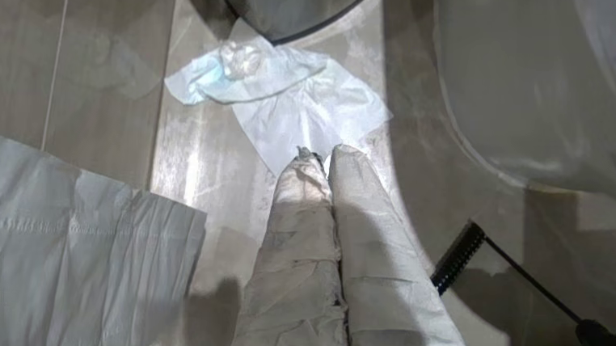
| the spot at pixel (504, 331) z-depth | 662 mm |
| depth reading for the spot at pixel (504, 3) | 524 mm |
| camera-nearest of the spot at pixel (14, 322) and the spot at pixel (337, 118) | the spot at pixel (14, 322) |
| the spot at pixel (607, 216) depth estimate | 689 mm |
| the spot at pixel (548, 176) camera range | 622 mm |
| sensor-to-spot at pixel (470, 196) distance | 678 mm |
